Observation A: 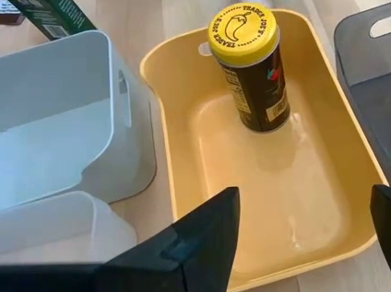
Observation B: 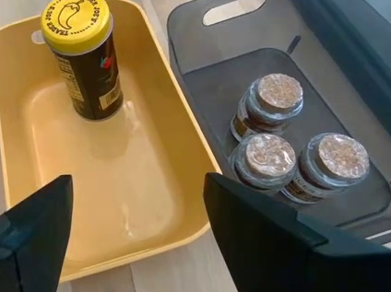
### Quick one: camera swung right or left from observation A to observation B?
Right.

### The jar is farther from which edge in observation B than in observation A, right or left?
Right.

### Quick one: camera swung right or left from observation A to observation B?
Right.

